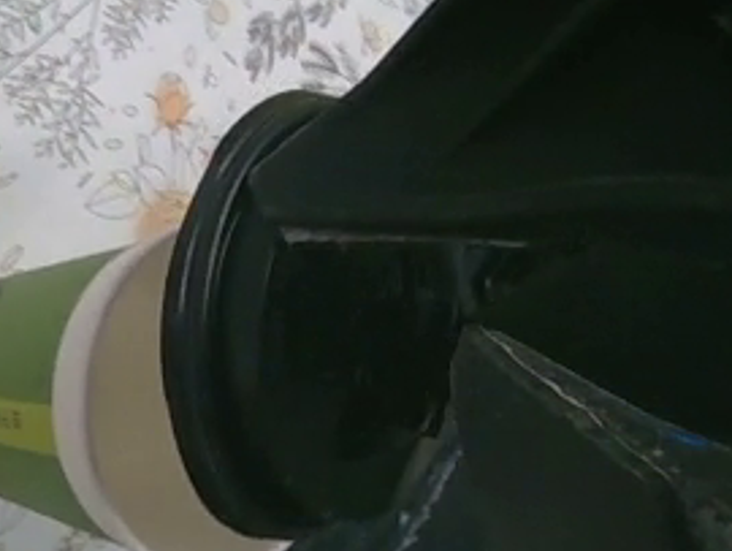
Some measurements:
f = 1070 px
[INFO] the surface at column 82, row 74 depth estimate (cm): 36.4
[INFO] viewer distance to the surface at column 50, row 449 (cm): 24.2
[INFO] distance from camera to the surface at column 9, row 115 (cm): 33.9
